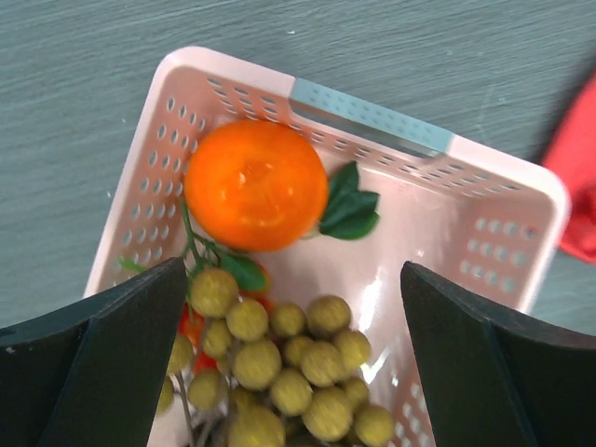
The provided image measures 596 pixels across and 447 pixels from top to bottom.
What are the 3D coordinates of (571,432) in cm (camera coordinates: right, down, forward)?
(4.6, 3.5, 6.2)

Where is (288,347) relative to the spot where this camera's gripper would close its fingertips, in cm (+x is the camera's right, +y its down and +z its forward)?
(-0.3, 5.2, 5.6)

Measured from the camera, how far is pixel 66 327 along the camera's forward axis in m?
0.08

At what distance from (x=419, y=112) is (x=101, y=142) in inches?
8.87

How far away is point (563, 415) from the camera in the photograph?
62 mm

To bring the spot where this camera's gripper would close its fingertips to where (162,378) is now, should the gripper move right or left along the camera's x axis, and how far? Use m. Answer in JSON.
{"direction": "left", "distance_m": 0.044}

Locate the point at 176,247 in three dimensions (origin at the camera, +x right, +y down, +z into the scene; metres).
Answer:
(-0.086, 0.016, 0.258)

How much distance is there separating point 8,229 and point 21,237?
0.45 inches

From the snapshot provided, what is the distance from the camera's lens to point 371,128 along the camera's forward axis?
173 mm

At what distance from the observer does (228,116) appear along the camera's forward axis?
246mm

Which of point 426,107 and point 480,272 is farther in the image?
point 426,107

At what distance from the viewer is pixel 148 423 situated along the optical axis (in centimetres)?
11.1

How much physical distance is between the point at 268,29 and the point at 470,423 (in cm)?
25.1

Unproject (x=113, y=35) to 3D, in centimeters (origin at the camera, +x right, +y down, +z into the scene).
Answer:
(-13.0, -13.3, 25.4)

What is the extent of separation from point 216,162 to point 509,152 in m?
0.20

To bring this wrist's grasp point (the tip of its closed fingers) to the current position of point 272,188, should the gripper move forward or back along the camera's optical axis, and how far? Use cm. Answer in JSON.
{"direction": "forward", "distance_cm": 5.3}

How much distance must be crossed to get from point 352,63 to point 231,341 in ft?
0.64

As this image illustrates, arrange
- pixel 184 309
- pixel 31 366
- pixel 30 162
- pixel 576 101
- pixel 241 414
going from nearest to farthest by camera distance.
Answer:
pixel 31 366 → pixel 241 414 → pixel 184 309 → pixel 576 101 → pixel 30 162

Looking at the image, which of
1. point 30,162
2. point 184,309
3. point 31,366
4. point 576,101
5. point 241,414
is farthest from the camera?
point 30,162

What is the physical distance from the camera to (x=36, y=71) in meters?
0.26

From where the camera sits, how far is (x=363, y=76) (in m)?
0.25

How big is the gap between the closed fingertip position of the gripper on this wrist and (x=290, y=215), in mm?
64

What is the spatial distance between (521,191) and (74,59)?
0.979 feet

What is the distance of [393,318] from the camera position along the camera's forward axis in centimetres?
25.8

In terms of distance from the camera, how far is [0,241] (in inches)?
10.51

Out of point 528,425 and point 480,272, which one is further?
point 480,272

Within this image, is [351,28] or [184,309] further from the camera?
[351,28]
